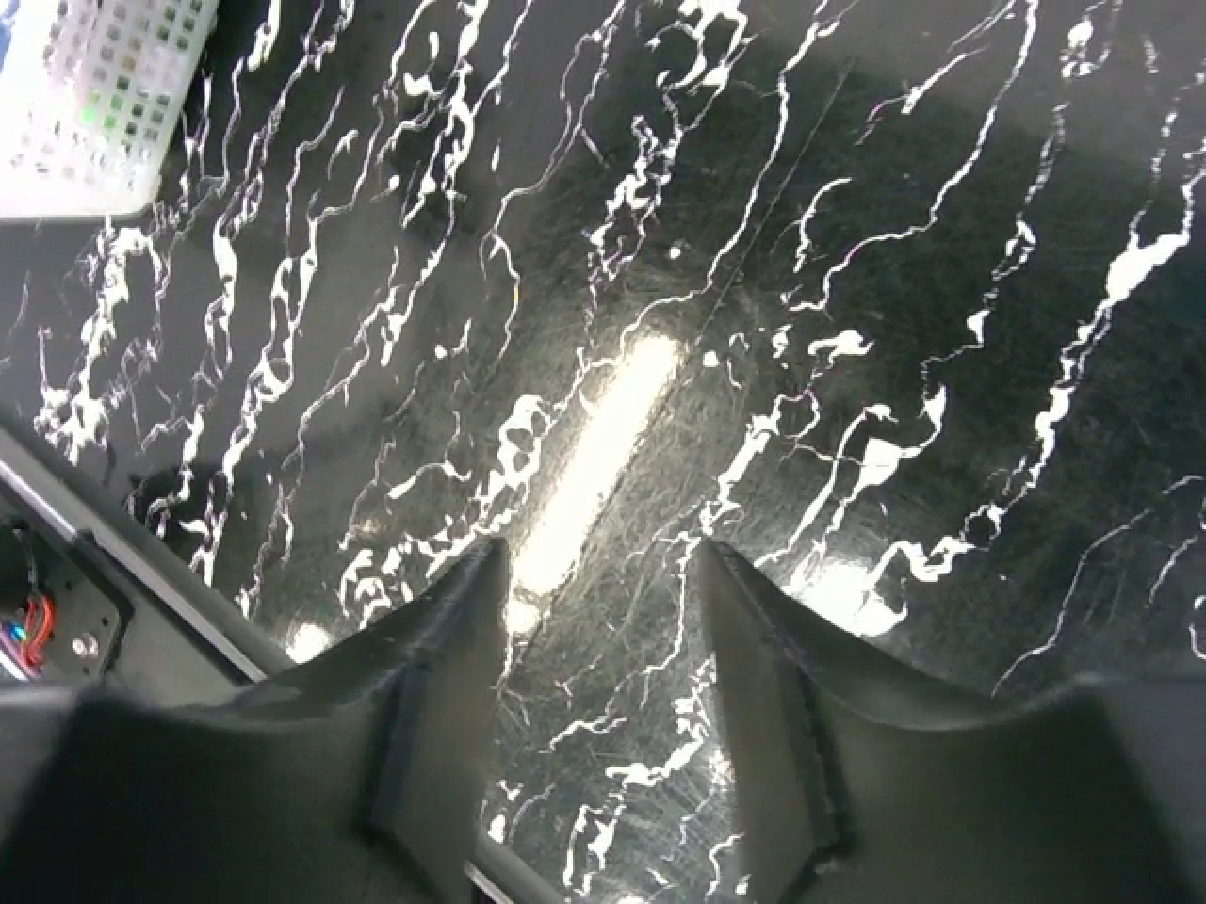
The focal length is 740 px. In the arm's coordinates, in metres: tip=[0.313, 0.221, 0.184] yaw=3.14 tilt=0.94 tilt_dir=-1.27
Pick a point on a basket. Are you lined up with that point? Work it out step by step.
Basket: pixel (95, 70)
Spot straight below the gripper: (762, 507)
Error right in the picture ≈ -0.304 m
Error up in the picture ≈ 0.212 m
Picture right, in the arm's axes = (cos(yaw), sin(yaw)) = (cos(3.14), sin(3.14)) = (-1.000, 0.002)
Picture up, in the arm's axes = (-sin(yaw), cos(yaw)) = (-0.002, -1.000)
Move = error right × picture right + error up × picture up = -0.304 × (-1.000, 0.002) + 0.212 × (-0.002, -1.000) = (0.304, -0.213) m
Goal = tip + move = (0.313, 0.221) + (0.304, -0.213) = (0.617, 0.008) m
Length of the move = √(0.304² + (-0.213)²) = 0.371 m
Lined up (within 0.02 m)? 0.371 ≥ 0.02, so no
